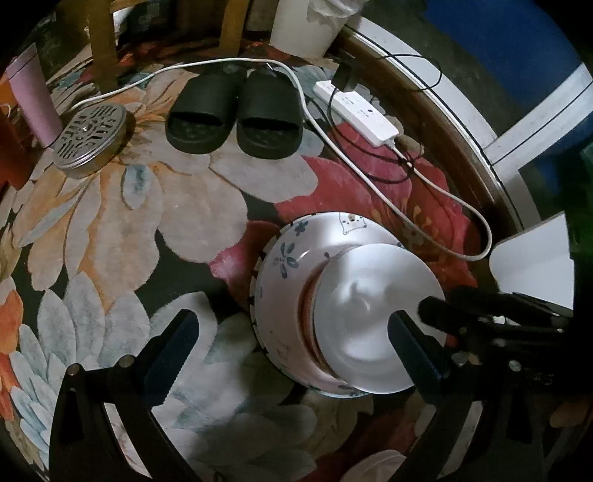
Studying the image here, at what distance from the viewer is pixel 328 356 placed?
5.37 inches

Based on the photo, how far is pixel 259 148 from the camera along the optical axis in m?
0.28

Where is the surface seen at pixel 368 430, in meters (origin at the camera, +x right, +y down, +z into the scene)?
(0.091, 0.229, 0.208)

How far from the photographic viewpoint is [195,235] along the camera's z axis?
0.783ft

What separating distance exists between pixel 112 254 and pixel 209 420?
21.1cm

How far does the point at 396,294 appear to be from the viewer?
0.18 m

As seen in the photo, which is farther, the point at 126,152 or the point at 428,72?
the point at 428,72

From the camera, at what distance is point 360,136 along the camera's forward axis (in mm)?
378

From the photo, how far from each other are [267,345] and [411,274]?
13.5 cm

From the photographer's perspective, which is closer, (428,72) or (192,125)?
(192,125)

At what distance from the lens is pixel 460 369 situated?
0.06 m

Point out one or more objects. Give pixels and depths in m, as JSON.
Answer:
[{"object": "floral rug", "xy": [141, 237], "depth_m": 0.217}]

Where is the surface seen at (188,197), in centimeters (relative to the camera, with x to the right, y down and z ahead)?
(-12.9, -6.1, 25.0)

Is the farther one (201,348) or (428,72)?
(428,72)

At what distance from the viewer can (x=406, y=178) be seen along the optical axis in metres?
0.37

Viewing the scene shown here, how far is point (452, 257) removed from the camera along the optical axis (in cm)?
35.3

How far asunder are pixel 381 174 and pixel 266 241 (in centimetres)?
23.7

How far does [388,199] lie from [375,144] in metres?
0.12
